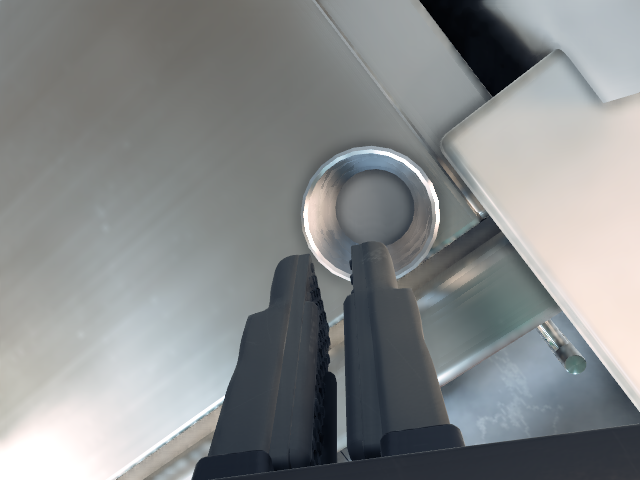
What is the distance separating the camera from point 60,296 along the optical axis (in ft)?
0.972

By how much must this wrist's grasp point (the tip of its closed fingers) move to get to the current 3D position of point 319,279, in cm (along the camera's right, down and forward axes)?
(-0.6, 0.6, 11.4)

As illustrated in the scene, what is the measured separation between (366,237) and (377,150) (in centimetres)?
5.6

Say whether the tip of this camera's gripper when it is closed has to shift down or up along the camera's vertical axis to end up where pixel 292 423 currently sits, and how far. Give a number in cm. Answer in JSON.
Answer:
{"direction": "down", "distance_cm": 1.7}

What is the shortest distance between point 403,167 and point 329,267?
60mm

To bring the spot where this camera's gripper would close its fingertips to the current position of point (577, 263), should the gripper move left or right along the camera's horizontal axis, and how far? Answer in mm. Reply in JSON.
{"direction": "right", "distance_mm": 104}

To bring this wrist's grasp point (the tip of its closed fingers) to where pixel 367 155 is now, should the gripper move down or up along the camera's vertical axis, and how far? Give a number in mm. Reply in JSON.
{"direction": "up", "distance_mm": 52}

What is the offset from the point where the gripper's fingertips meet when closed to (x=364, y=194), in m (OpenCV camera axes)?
(0.016, -0.038, 0.097)

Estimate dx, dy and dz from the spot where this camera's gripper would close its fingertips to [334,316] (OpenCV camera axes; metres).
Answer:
(0.002, 0.026, 0.115)

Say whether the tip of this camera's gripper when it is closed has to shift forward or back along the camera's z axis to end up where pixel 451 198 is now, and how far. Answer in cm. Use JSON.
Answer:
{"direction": "forward", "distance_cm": 9.5}

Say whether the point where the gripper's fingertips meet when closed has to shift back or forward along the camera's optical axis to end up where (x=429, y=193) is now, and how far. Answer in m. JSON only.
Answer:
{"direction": "forward", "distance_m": 0.057}

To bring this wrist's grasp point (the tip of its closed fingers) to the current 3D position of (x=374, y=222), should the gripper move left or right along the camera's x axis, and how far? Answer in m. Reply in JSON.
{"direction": "right", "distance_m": 0.021}

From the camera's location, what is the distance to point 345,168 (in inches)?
9.52

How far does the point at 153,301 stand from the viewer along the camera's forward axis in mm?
286

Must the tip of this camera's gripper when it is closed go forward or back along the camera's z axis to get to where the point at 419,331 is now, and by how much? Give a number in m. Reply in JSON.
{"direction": "back", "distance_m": 0.051}

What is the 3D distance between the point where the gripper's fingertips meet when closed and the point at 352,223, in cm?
10.4

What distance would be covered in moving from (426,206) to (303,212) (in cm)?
6.0

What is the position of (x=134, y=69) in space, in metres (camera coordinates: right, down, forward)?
(-0.099, -0.091, 0.266)

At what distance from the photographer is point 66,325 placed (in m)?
0.299

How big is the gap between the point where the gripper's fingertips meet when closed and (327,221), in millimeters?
99
